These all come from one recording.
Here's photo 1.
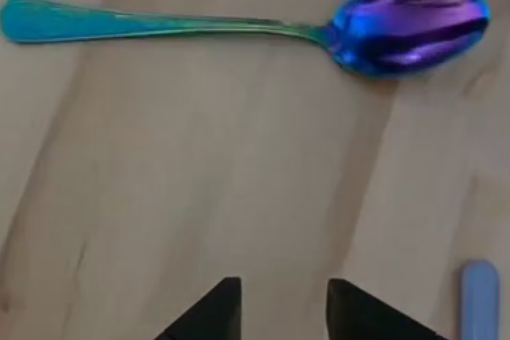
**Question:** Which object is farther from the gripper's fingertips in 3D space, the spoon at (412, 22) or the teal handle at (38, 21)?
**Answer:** The teal handle

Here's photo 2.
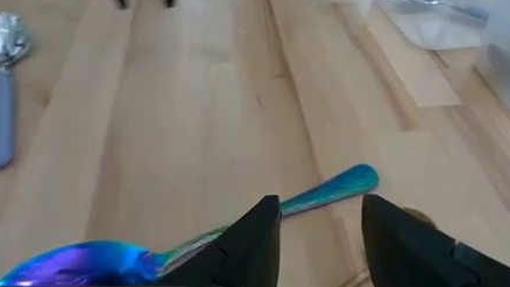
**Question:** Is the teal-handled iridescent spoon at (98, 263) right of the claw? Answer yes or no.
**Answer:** No

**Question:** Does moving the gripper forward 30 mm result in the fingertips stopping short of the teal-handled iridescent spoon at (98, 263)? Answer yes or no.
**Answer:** Yes

